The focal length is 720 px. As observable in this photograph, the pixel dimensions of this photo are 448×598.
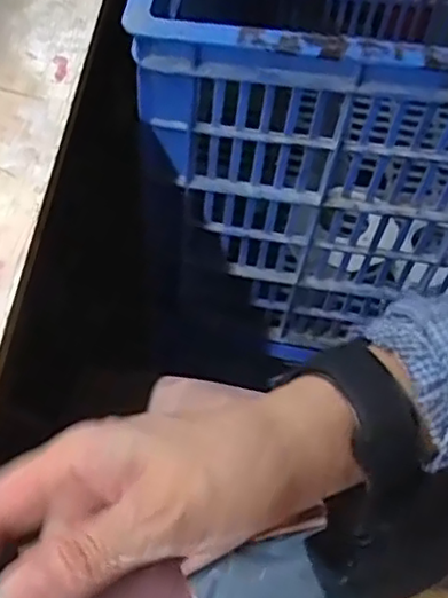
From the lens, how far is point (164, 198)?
0.658m

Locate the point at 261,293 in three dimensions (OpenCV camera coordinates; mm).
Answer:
(36, -4, 774)

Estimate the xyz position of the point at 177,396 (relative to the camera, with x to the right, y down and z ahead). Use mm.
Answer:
(-35, 71, 517)

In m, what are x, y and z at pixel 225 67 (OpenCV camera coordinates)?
(-0.002, -0.161, 0.517)

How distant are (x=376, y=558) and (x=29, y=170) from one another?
11.81 inches

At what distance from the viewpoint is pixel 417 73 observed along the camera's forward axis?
506 mm

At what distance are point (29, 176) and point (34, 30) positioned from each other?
13.6cm

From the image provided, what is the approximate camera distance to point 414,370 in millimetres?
284

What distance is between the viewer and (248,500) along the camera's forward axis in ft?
0.799

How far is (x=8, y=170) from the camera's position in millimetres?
439

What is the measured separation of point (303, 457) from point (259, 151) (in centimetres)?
38.4

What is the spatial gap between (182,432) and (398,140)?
0.388 m

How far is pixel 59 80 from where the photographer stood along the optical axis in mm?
484

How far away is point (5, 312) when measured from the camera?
1.264 feet

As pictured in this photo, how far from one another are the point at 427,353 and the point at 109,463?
0.128 metres

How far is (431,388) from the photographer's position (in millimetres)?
280

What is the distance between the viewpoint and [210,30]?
0.496 metres
